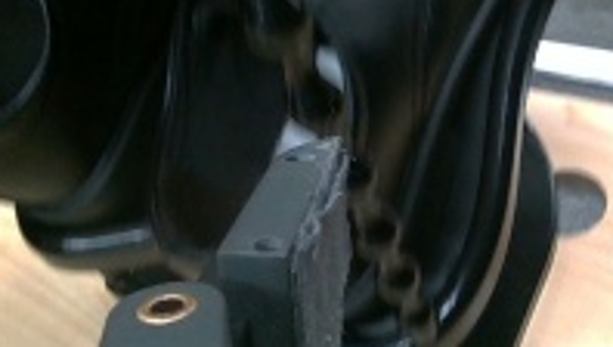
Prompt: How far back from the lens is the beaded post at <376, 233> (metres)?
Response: 0.226m.

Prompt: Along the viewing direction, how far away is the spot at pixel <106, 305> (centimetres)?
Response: 47.7cm.

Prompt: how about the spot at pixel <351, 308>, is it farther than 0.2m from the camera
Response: Yes.

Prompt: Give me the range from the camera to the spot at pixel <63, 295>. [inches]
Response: 19.5in.

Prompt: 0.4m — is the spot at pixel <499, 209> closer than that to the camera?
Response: Yes.

